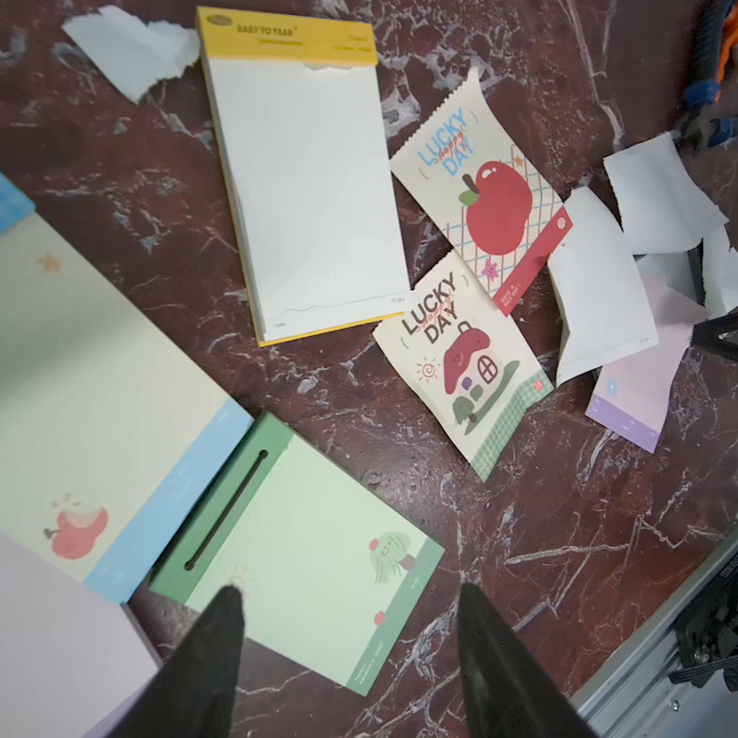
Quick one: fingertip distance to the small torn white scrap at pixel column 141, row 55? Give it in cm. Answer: 23.1
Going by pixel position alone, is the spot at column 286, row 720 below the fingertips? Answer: yes
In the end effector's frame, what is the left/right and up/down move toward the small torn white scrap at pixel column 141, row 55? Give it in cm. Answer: left by 9.6; up by 12.3
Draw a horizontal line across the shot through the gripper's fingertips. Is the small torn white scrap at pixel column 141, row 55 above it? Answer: yes
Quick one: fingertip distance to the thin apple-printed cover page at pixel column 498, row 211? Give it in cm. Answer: 25.2
